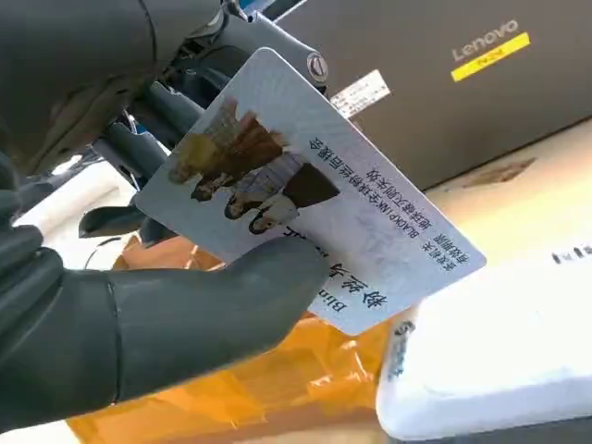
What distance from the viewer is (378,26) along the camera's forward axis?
36.3cm

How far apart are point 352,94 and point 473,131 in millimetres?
131

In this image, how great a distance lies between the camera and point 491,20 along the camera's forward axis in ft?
1.15

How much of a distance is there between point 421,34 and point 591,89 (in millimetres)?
174

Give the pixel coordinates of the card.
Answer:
(314,194)

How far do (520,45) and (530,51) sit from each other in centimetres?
1.1

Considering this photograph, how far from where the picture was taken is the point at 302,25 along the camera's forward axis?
37.4cm

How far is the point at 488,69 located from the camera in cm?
37.1

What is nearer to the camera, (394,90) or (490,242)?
(490,242)

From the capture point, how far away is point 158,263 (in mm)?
322

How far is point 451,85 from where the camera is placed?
383 millimetres

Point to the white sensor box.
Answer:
(546, 342)

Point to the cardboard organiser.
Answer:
(278, 388)

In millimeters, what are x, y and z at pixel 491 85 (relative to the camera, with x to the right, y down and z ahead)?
(190, -132, 378)

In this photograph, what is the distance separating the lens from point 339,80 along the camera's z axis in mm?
395

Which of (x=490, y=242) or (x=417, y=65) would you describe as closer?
(x=490, y=242)

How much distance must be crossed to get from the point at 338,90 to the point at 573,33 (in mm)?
217

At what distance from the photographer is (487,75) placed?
0.37m

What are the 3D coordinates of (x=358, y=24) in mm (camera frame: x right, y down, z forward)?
(58, -183, 365)

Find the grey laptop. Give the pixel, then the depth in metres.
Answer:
[499, 84], 0.377 metres
